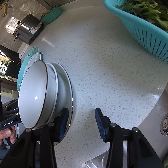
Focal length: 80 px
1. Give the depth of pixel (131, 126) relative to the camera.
3.7 inches.
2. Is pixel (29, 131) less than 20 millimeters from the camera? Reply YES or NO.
NO.
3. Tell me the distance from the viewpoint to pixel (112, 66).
5.4 inches.
